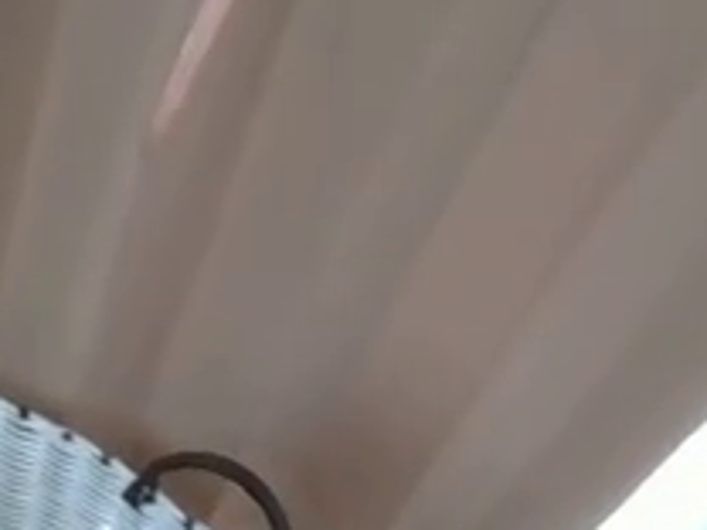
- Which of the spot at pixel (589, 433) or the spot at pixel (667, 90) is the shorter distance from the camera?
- The spot at pixel (667, 90) is nearer.
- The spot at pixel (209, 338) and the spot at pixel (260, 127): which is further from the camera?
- The spot at pixel (209, 338) is the farther one.
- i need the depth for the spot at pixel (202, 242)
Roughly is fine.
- 963 millimeters or so.
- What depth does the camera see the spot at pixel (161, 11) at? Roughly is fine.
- It's 796 millimeters away.
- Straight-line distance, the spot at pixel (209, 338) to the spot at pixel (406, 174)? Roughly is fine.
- That's roughly 269 millimeters.
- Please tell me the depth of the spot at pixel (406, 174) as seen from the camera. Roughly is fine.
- Roughly 929 millimeters.
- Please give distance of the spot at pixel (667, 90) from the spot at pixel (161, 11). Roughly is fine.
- Just about 396 millimeters.
